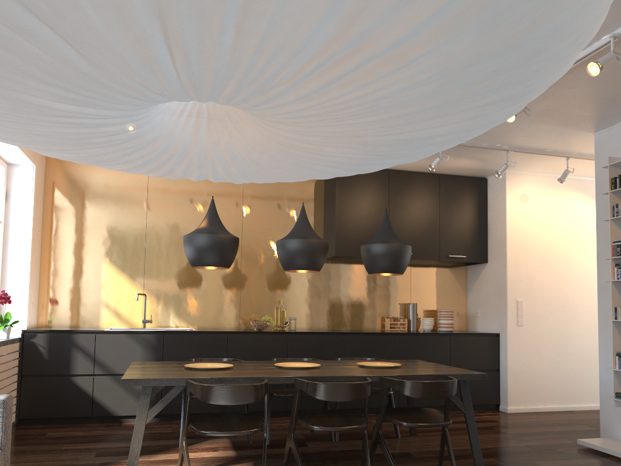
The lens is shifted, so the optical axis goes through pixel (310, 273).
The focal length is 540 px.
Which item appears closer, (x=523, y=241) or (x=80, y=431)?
(x=80, y=431)

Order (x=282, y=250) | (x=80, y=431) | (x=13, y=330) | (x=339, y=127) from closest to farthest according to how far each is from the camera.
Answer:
(x=339, y=127)
(x=282, y=250)
(x=80, y=431)
(x=13, y=330)

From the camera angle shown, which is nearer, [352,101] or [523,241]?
[352,101]

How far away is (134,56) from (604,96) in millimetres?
4329

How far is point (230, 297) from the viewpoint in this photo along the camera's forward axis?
6.18 metres

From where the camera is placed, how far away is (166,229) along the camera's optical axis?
19.8ft

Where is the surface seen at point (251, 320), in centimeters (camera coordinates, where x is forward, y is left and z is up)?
(574, 63, -51)

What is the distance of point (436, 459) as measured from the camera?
4.08 meters

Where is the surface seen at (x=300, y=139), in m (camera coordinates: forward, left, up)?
(1.09, 0.02, 0.27)

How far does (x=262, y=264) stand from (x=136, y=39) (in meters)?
5.62

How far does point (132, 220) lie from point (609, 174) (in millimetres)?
4723

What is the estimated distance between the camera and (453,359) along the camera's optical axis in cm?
608

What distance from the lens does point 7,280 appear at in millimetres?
5173

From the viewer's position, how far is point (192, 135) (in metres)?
1.17

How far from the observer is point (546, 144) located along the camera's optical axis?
5.29 m

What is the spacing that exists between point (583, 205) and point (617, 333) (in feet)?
8.54

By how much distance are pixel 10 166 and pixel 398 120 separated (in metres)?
5.32

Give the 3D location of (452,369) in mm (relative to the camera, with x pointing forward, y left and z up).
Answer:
(4089, -1080, -735)

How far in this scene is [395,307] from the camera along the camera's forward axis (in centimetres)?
670

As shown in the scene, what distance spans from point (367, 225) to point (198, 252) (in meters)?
2.79

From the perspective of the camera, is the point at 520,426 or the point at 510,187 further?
the point at 510,187

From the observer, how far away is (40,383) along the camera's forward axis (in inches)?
196

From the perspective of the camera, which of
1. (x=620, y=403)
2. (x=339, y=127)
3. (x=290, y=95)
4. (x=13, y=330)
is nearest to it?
(x=290, y=95)
